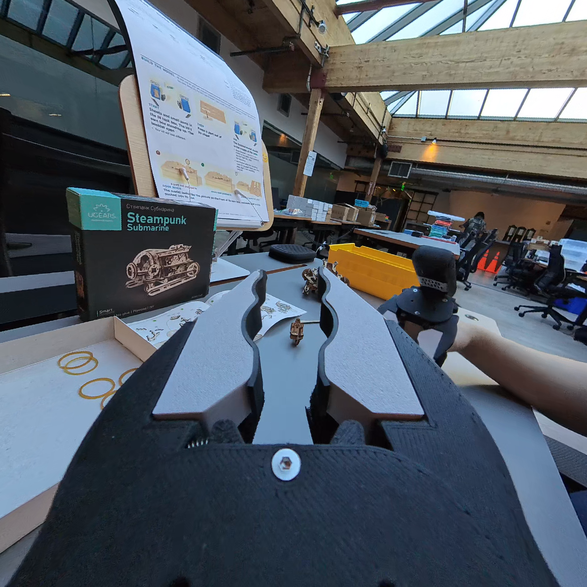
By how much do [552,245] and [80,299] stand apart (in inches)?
205.11

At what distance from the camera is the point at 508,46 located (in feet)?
9.91

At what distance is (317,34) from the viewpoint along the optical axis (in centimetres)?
378.3

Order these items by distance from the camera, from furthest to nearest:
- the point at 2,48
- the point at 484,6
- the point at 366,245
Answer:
the point at 484,6, the point at 2,48, the point at 366,245

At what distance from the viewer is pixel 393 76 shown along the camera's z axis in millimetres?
3678

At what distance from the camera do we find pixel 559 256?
3438 mm

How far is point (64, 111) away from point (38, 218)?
3.23m

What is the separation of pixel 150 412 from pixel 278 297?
0.50 meters

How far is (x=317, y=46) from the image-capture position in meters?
3.87

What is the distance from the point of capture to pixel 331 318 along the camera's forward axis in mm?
98

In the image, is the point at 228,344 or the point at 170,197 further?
the point at 170,197

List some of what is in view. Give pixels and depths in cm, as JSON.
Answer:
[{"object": "instruction stand", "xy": [197, 127], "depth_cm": 46.5}, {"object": "kit box", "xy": [139, 254], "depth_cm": 34.4}, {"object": "yellow bin", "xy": [371, 270], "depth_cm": 69.1}]

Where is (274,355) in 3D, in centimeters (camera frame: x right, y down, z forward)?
(-2.8, 9.0, 35.5)

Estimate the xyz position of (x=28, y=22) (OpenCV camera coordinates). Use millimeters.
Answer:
(-2802, -2863, 2602)

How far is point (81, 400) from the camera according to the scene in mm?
231

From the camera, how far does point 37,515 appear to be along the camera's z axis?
0.14m

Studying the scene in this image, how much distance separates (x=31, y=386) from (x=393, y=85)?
5052 mm

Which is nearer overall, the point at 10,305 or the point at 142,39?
the point at 10,305
